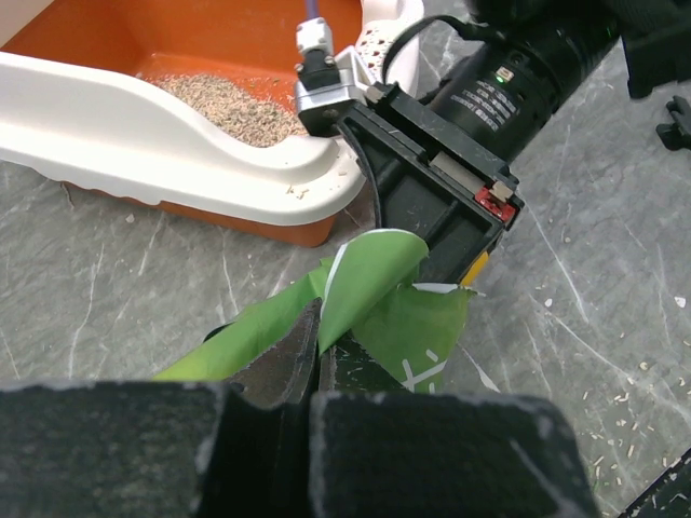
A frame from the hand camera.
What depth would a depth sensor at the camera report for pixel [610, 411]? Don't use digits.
thirty-one centimetres
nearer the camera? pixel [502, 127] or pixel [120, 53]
pixel [502, 127]
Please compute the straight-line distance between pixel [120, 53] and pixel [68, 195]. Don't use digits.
nineteen centimetres
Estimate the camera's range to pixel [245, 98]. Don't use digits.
forty-eight centimetres
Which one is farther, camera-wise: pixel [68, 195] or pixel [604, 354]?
pixel [68, 195]
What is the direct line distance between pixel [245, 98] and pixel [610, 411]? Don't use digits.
forty-six centimetres
